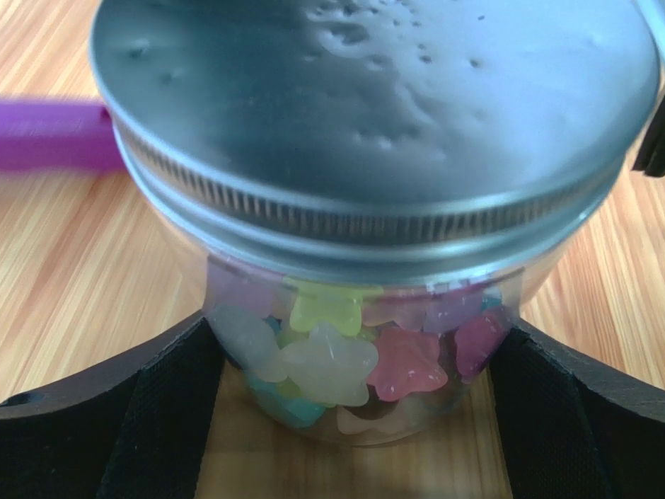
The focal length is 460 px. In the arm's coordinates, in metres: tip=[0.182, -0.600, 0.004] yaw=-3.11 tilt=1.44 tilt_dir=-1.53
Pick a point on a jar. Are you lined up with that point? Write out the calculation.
Jar: at (237, 292)
Going straight down, the gripper lands at: (355, 317)
Error right in the picture ≈ -0.017 m
Error up in the picture ≈ -0.027 m (measured parallel to the ground, though from here the point appears above the landing spot)
Picture right, in the arm's axes = (cos(yaw), sin(yaw)) = (cos(-3.11), sin(-3.11)) = (-1.000, -0.032)
Picture up, in the arm's axes = (-sin(yaw), cos(yaw)) = (0.032, -1.000)
Move = error right · picture right + error up · picture up = -0.017 · (-1.000, -0.032) + (-0.027) · (0.032, -1.000) = (0.016, 0.028) m
Goal = tip + move = (0.182, -0.600) + (0.016, 0.028) = (0.198, -0.572) m
Distance to move = √(0.016² + 0.028²) = 0.032 m
Lined up (within 0.02 m)? 0.032 ≥ 0.02, so no
